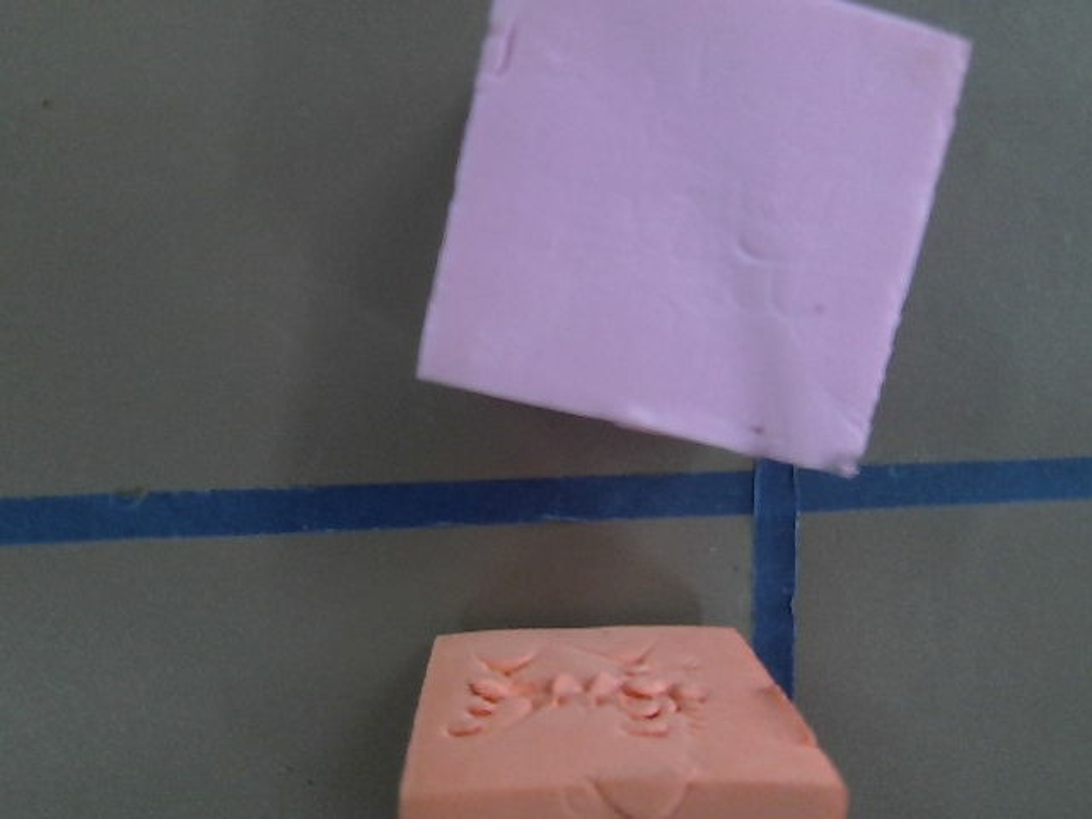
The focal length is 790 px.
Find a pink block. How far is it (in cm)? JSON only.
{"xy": [691, 231], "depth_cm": 10.3}
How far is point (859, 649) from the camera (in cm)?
17.7
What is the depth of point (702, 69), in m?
0.100
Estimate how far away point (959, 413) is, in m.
0.172
